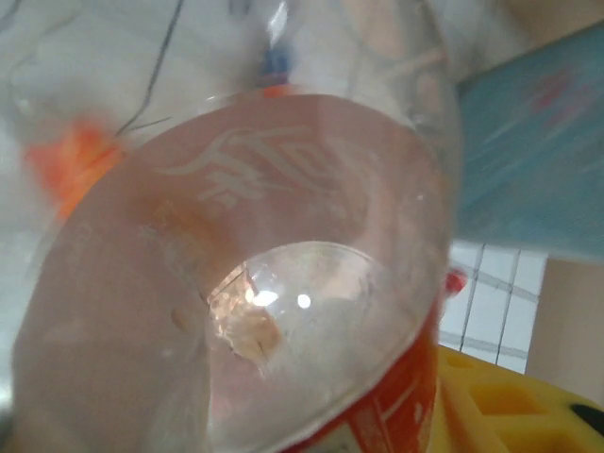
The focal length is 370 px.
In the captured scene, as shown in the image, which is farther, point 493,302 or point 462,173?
point 493,302

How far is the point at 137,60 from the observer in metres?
0.311

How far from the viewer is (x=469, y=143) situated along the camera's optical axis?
0.384 metres

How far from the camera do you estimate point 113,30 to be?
30.2 cm

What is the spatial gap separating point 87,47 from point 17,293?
0.646 ft

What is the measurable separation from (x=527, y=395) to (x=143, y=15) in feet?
1.207

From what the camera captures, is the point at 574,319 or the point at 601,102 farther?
the point at 574,319

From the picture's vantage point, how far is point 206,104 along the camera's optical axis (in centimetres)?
34.2

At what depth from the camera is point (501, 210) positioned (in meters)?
0.380

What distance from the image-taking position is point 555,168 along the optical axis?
31.6cm

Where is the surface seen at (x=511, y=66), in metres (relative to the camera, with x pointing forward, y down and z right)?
(0.373, -0.163, 0.214)

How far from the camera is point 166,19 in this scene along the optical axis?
1.059 feet

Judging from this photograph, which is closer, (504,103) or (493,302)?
(504,103)

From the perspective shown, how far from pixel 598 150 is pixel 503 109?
94 millimetres

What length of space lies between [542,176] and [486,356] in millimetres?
358

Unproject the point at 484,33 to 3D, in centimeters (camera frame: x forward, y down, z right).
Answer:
(55.5, -29.3, 27.7)

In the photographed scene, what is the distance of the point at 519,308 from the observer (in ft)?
2.045

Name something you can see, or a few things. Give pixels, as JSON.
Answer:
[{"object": "orange-label bottle", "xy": [283, 312]}]
